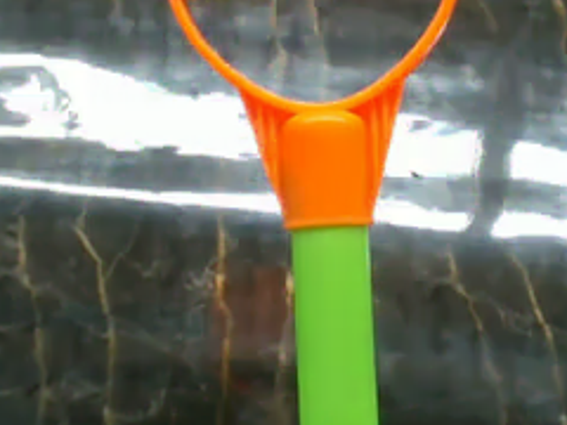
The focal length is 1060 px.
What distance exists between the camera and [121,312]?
1.170 ft

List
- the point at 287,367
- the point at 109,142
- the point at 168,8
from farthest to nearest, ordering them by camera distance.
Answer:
the point at 168,8
the point at 109,142
the point at 287,367

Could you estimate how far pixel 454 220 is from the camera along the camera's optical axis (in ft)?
1.228

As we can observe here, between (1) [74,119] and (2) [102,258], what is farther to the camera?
(1) [74,119]

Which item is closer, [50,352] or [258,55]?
[50,352]

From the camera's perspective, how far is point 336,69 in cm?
40.2

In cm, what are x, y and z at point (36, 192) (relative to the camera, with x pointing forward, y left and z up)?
(37.6, 8.5, 0.7)

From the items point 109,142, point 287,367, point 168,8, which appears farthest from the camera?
point 168,8

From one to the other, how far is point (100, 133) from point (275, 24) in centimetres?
8.0

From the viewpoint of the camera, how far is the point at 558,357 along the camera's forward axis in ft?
1.156

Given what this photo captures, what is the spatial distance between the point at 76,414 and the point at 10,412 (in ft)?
0.066

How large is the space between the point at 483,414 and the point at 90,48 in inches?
7.69

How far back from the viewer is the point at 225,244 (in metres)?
0.369

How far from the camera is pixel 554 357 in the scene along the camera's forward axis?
352 millimetres

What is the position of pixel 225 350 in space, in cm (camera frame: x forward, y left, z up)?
(35.1, 1.9, -4.5)

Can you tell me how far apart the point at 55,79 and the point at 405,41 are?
132mm

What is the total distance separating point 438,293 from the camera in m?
0.362

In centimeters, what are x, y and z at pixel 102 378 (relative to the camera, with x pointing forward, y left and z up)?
(34.7, 5.7, -5.3)

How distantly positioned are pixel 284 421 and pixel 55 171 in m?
0.120

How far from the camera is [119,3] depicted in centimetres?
41.3

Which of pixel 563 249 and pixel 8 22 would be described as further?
pixel 8 22

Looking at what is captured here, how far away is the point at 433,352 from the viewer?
35.3cm

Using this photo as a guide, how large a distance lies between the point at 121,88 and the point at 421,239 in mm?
123
